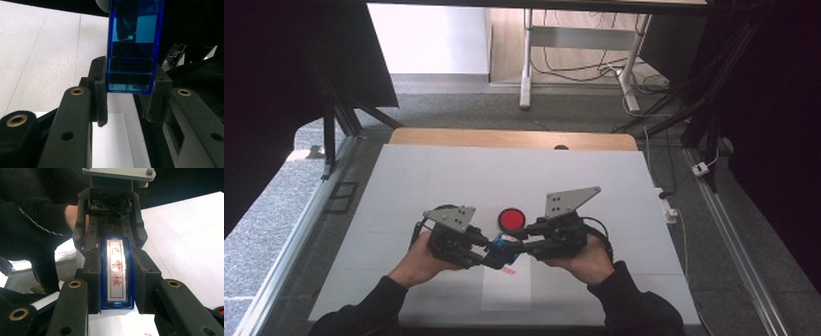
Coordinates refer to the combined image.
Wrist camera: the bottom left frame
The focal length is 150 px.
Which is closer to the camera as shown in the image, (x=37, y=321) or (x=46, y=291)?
(x=37, y=321)

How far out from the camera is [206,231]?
395mm

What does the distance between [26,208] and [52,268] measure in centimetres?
24.8

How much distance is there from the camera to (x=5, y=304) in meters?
0.274

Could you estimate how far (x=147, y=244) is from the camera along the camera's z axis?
39.3cm

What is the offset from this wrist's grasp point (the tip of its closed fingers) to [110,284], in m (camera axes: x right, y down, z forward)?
(-0.001, 0.010, -0.028)

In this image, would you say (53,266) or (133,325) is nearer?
(133,325)

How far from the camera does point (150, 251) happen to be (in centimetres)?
37.4

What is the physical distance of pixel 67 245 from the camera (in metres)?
1.511

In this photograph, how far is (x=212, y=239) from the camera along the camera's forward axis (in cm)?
37.3

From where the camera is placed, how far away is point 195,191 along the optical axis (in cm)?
94.5

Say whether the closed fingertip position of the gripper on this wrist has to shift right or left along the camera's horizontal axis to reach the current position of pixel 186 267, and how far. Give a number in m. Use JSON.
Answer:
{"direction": "right", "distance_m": 0.153}

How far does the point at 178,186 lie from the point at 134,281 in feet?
3.192

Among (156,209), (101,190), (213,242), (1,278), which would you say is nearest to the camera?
(101,190)

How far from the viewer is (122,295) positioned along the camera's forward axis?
0.278 feet

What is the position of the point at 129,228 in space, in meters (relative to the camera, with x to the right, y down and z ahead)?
(0.019, -0.026, 0.169)

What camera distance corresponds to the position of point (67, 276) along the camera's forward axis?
4.029ft

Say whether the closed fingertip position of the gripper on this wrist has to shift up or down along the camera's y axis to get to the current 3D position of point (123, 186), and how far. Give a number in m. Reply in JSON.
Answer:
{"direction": "up", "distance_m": 0.070}

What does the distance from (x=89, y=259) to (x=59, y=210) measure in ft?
0.709

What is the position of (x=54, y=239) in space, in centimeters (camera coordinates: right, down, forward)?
(-11.6, -2.6, 29.9)

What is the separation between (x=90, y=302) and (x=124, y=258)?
0.101ft

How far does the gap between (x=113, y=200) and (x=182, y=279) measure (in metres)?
0.222

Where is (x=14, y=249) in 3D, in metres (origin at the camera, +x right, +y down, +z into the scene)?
(-0.197, -0.005, 0.293)

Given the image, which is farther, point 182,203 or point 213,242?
point 182,203

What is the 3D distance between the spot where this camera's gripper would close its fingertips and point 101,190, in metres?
0.077

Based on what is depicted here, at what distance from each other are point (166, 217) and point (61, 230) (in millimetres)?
323

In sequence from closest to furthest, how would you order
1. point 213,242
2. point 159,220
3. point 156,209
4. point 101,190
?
1. point 101,190
2. point 213,242
3. point 159,220
4. point 156,209
